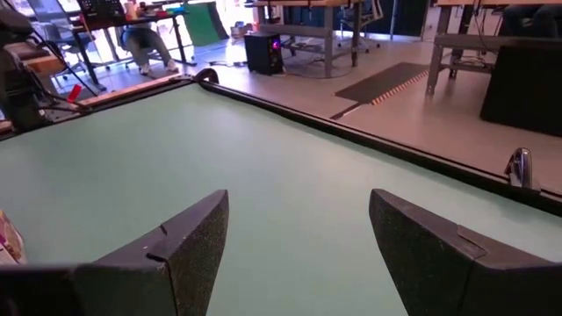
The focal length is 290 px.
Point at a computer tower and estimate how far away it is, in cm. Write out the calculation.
Position in the image: (264, 57)
Endpoints: (246, 55), (280, 51)
Size in pixels = sqrt((280 - 246)^2 + (55 - 51)^2) = 34 px
True size ≈ 40.2 cm
Distance = focal length * true size / size in pixels = 290 * 40.2 / 34 = 342.9 cm
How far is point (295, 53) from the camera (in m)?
3.95
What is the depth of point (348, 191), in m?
0.37
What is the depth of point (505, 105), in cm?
191.3
